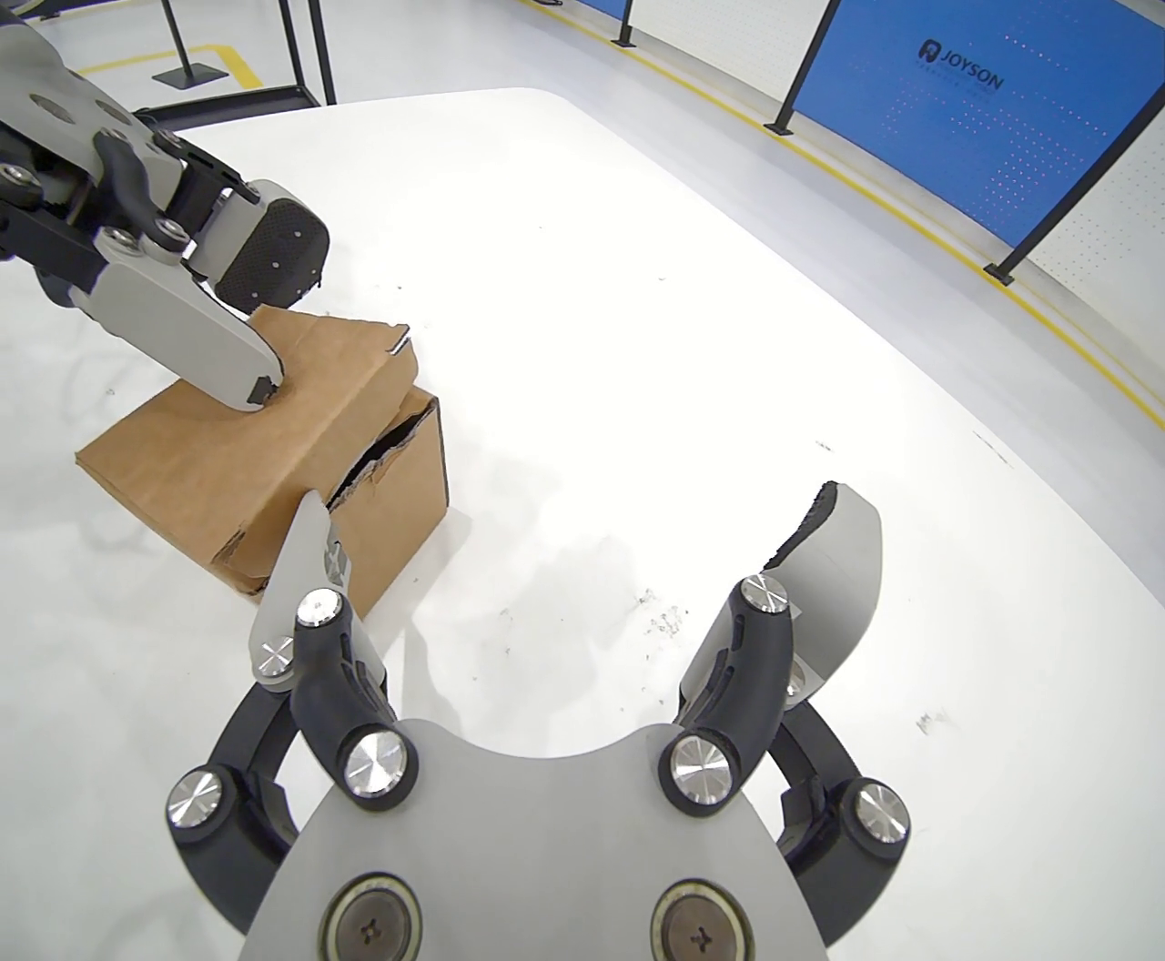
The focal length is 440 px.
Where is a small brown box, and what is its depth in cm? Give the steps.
Pixel: (216, 479)
Edge pixels: (198, 562), (388, 326)
Span in the image = sqrt((388 - 198)^2 + (562 - 326)^2) = 303 px
Actual span ≈ 8.3 cm
Depth = focal length * actual span / span in the image = 440 * 8.3 / 303 = 12.1 cm
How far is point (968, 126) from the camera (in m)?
1.62
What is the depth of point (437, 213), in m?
0.36
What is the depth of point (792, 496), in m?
0.25
